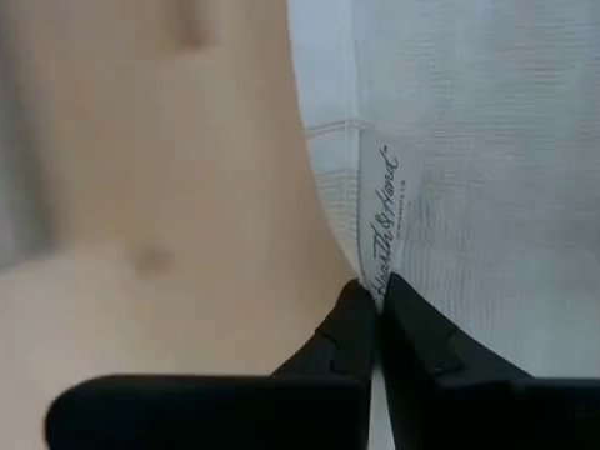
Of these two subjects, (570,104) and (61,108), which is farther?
(61,108)

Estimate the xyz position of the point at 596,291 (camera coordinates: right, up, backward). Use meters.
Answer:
(0.080, -0.018, -0.102)

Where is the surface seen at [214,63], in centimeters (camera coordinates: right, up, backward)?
(-2.3, 4.4, -11.4)

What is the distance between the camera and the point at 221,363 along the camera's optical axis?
12.6 cm

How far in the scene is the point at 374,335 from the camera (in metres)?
0.075

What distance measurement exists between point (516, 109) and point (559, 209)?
2.9cm

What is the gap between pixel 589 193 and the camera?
0.098 m

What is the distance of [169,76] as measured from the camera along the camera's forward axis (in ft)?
0.385

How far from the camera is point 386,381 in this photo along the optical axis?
87mm

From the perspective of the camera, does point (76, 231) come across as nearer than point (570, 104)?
No

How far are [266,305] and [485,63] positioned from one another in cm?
8.8

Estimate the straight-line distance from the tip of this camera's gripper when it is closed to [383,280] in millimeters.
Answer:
8

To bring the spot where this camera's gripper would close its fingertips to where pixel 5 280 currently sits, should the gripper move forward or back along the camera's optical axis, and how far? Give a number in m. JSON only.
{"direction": "forward", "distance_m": 0.033}

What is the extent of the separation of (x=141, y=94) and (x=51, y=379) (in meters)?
0.100

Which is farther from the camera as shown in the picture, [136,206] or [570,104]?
[136,206]

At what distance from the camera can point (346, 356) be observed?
0.064 meters

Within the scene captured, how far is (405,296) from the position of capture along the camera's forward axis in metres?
0.090

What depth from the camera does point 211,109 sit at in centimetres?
11.5

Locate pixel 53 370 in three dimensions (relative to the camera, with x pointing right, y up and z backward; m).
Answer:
(-0.082, -0.049, -0.142)

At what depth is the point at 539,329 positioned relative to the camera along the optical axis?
0.348 ft

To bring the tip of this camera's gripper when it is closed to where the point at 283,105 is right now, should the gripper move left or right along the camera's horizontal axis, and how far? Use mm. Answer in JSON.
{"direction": "left", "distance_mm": 25}

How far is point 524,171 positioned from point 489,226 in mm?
17

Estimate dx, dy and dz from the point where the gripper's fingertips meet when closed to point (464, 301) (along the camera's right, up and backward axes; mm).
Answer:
(25, -1, -1)
